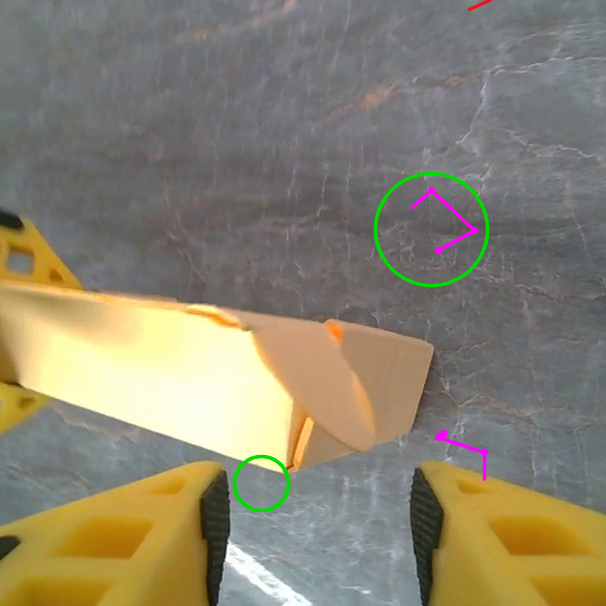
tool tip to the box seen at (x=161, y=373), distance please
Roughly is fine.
8 cm

